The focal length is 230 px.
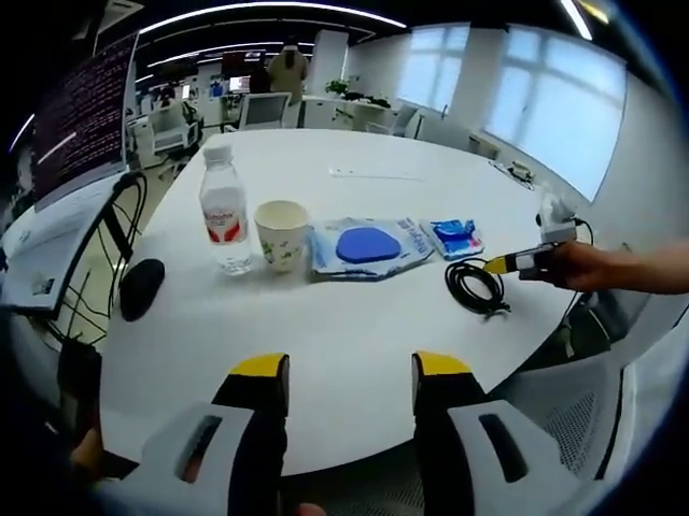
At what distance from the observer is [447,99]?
2658 millimetres

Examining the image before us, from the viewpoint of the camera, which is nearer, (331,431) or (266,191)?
(331,431)

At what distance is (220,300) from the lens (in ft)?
0.824

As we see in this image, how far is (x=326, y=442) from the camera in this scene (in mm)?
159

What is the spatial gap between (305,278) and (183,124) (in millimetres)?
2755

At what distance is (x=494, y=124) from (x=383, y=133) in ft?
4.840

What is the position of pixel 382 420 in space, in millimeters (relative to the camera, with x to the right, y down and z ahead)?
(31, 164, 182)

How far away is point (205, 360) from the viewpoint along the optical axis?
191 mm

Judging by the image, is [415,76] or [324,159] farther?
[415,76]

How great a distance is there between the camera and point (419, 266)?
36.1 cm

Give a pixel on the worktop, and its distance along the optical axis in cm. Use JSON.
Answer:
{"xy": [323, 312], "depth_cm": 27.0}

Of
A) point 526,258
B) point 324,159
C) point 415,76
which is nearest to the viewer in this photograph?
point 526,258

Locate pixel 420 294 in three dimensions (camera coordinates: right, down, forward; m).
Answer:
(0.100, 0.055, 0.317)

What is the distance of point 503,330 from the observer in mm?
284

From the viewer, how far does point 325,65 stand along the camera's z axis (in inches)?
157.29

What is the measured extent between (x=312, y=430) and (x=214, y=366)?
0.122 meters

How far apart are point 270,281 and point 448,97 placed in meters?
3.765

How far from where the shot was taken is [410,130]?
8.727 ft
